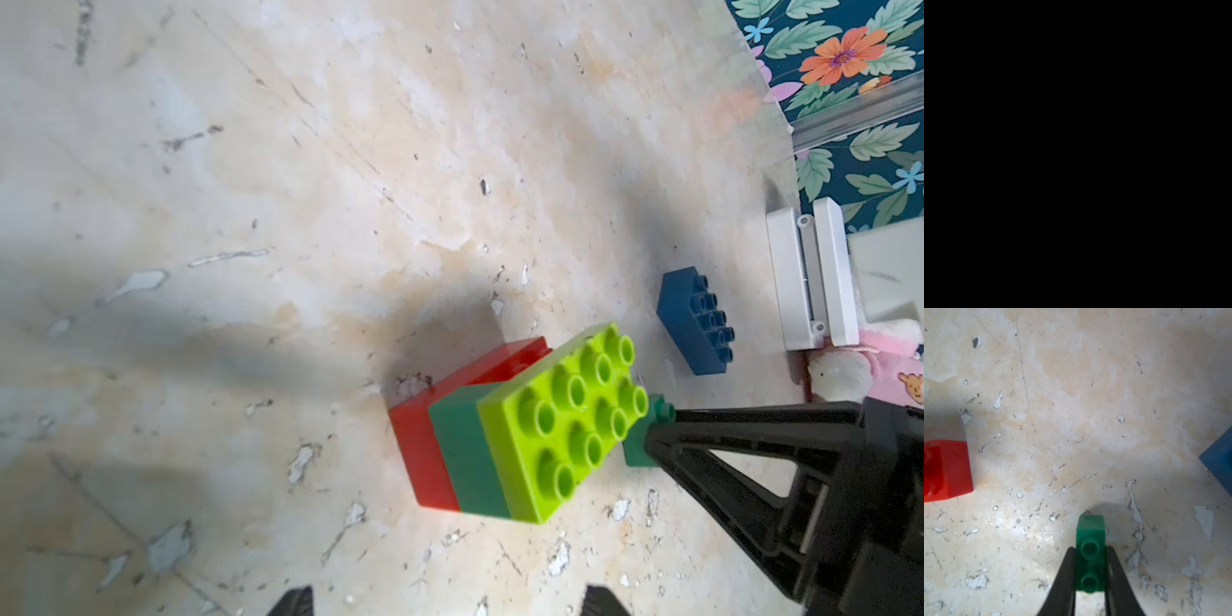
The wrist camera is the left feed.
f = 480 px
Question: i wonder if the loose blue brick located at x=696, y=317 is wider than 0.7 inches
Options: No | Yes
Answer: Yes

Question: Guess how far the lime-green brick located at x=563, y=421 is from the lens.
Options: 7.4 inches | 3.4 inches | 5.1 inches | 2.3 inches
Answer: 5.1 inches

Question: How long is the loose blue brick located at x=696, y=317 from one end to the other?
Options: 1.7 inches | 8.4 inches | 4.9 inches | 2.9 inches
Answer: 2.9 inches

